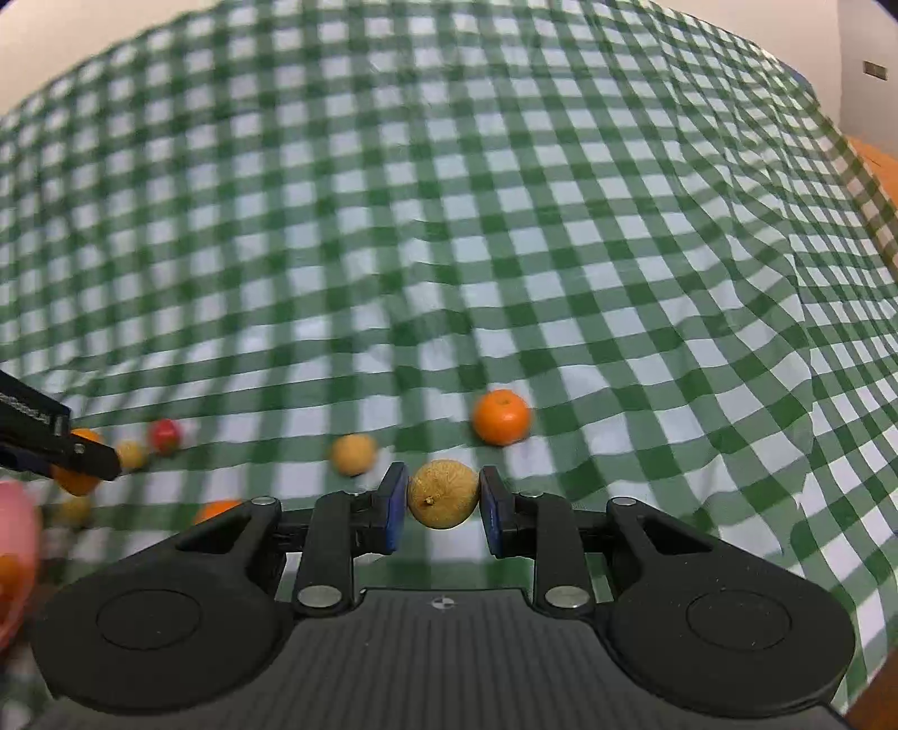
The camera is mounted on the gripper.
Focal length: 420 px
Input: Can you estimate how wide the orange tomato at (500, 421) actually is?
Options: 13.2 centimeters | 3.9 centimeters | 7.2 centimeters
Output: 3.9 centimeters
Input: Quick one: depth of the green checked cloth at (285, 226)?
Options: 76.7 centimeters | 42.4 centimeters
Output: 42.4 centimeters
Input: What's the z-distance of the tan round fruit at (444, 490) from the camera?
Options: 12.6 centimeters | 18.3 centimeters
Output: 12.6 centimeters
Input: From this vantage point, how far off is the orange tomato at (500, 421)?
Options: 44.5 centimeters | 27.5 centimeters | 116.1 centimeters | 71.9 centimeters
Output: 27.5 centimeters
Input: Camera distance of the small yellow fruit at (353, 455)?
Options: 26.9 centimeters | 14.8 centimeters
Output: 26.9 centimeters
